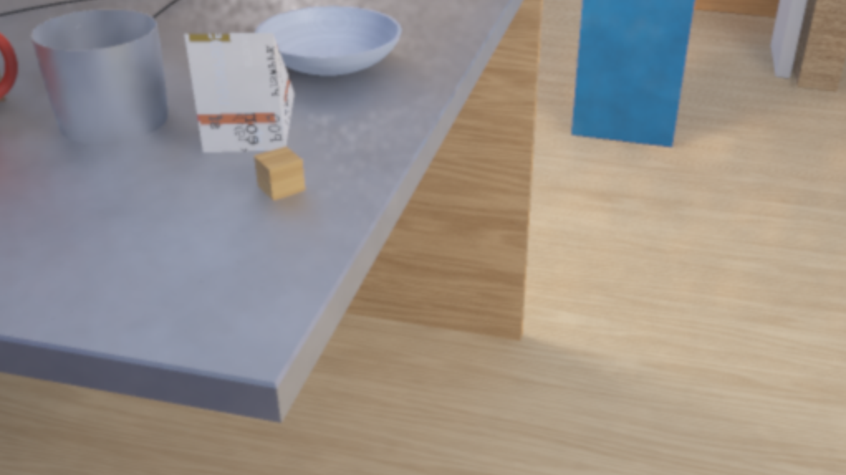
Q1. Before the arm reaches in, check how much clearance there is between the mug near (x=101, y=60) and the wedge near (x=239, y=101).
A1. 0.035 metres

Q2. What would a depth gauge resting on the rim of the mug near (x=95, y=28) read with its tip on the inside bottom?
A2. 0.078 metres

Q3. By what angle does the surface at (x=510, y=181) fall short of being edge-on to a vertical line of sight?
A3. 0 degrees

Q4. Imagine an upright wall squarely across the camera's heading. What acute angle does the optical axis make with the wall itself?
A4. 56 degrees

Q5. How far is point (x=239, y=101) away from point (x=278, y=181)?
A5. 0.086 metres

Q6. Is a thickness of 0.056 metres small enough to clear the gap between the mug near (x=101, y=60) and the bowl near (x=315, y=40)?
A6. yes

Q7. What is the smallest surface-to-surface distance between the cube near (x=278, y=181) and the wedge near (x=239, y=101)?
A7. 0.043 metres

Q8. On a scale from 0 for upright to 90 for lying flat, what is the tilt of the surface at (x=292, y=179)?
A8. 0 degrees

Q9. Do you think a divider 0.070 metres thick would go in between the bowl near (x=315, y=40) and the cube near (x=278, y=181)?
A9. yes

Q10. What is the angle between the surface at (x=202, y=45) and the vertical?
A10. 0 degrees

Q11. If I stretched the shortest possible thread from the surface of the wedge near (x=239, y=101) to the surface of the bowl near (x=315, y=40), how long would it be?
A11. 0.025 metres

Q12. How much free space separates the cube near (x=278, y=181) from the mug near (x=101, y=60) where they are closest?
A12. 0.128 metres

